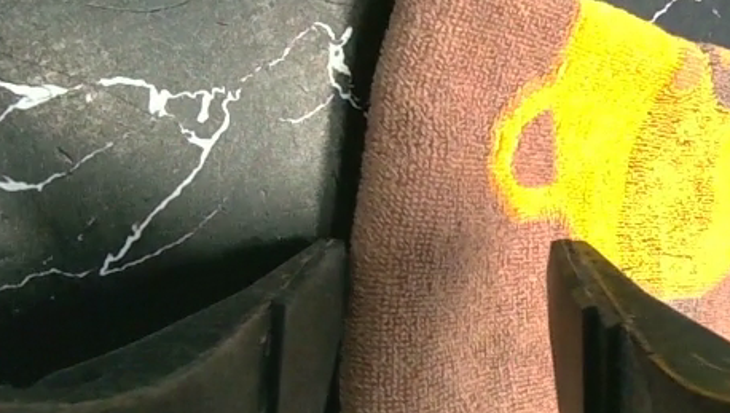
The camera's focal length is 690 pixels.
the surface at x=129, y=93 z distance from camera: 5.2 inches
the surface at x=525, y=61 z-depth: 6.2 inches
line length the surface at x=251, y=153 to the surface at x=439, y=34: 1.8 inches
